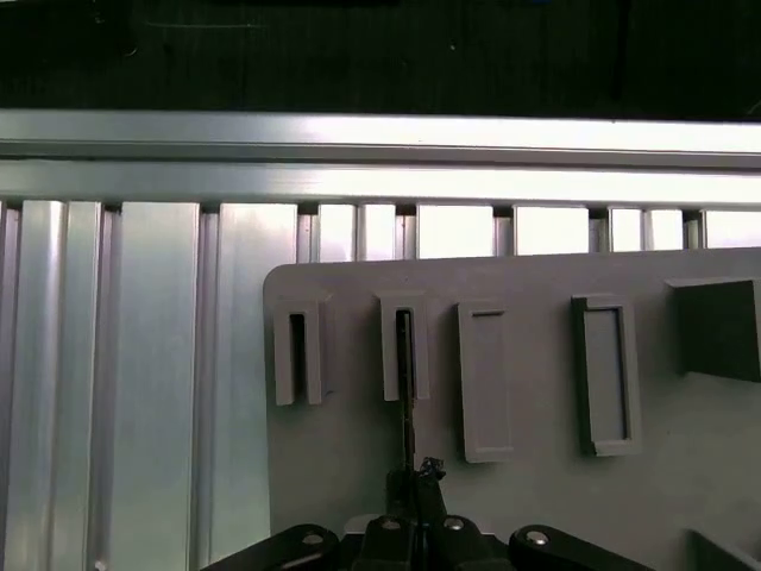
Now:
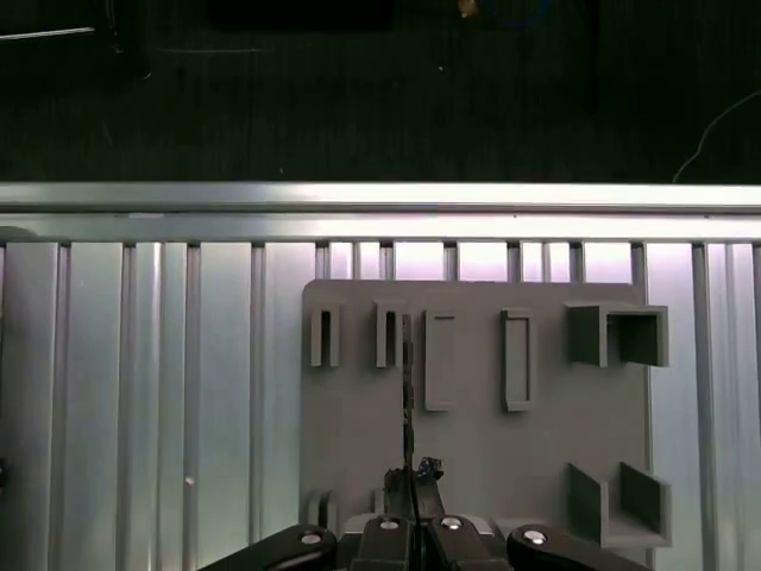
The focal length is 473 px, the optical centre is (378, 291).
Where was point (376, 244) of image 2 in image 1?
[390, 207]
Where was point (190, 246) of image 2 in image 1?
[107, 209]
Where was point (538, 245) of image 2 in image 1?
[635, 213]
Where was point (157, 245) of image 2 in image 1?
[56, 206]
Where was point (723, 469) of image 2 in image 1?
out of view
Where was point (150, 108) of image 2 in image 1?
[135, 87]
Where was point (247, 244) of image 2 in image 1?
[194, 205]
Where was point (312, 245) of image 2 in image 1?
[292, 208]
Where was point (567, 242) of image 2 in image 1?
[679, 209]
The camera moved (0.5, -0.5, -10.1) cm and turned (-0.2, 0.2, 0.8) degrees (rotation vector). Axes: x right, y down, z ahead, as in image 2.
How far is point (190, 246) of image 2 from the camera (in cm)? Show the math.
Same point in image 1: (107, 209)
Lens distortion: small
Without the rotation = (107, 209) rotated by (0.2, -0.2, -0.8) degrees = (104, 211)
Parallax in x = 104 - 190 = -86 px
Pixels from centre = 104 - 378 = -274 px
Depth = (focal length * move right - pixels from centre * move ahead) / parallax = (473 * 0.5 - (-274) * (-10.1)) / (-86) = (236.5 - 2767.4) / (-86) = -2530.9 / (-86) = 29.4 cm
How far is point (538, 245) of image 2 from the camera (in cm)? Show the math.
Same point in image 1: (635, 213)
Lens distortion: small
Without the rotation = (635, 213) rotated by (0.2, -0.2, -0.8) degrees = (632, 208)
Parallax in x = 632 - 538 = 94 px
Pixels from centre = 632 - 378 = 254 px
Depth = (focal length * move right - pixels from centre * move ahead) / parallax = (473 * 0.5 - 254 * (-10.1)) / 94 = (236.5 - (-2565.4)) / 94 = 2801.9 / 94 = 29.8 cm
